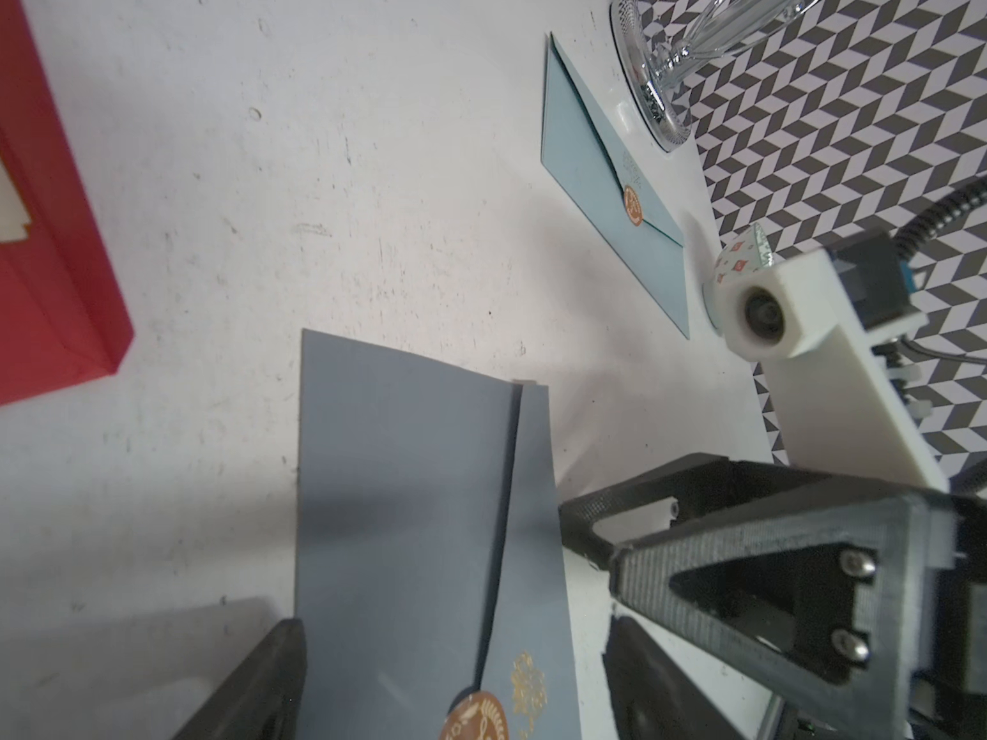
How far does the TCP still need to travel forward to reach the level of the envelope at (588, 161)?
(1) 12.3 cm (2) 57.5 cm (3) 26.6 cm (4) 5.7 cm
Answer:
(3)
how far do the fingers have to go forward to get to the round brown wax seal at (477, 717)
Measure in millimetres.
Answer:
12 mm
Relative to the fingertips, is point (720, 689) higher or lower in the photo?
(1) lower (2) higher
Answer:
(1)
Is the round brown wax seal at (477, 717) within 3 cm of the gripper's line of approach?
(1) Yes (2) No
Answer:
(2)
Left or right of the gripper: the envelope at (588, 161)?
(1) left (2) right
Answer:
(2)
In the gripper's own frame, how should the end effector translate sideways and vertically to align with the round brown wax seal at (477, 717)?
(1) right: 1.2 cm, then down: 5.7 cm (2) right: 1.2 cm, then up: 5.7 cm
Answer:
(1)
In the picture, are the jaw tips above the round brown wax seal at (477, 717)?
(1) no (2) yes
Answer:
(2)
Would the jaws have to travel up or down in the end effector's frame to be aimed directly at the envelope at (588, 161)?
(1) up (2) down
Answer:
(1)
